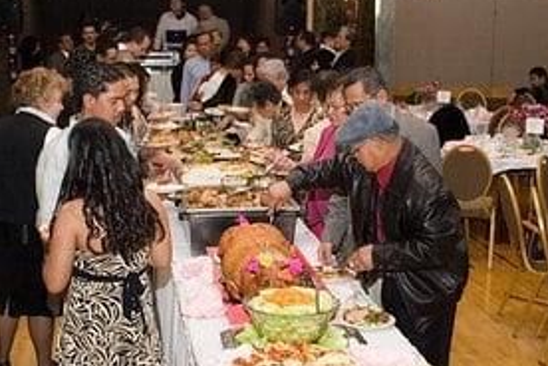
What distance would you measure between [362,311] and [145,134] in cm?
365

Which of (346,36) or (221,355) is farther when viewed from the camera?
(346,36)

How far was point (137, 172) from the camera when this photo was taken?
10.9 feet

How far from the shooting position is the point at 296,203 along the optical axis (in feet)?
14.4

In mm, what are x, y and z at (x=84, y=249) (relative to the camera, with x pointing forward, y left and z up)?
(3331, 605, -213)

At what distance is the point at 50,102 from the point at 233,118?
113 inches

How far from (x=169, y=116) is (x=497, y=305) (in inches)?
130

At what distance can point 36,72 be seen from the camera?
4964mm

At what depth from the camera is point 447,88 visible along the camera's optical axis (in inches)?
559

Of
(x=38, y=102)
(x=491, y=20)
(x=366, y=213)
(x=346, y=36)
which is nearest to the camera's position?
(x=366, y=213)

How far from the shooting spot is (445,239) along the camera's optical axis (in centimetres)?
366

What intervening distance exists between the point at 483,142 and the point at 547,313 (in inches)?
102

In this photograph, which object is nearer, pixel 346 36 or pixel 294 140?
pixel 294 140

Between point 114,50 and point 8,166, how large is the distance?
173 inches

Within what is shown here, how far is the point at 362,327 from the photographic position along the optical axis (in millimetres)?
3421

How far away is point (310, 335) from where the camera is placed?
10.4 ft

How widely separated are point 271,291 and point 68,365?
2.39ft

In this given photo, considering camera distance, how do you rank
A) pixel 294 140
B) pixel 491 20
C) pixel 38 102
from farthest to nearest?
1. pixel 491 20
2. pixel 294 140
3. pixel 38 102

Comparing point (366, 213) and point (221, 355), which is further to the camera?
point (366, 213)

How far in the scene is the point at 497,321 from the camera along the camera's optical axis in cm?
654

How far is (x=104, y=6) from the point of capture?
16235 millimetres

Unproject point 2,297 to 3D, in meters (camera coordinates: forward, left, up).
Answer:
(5.21, 1.35, -0.57)

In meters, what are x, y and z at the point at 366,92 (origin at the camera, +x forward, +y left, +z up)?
(4.85, -0.43, 0.42)
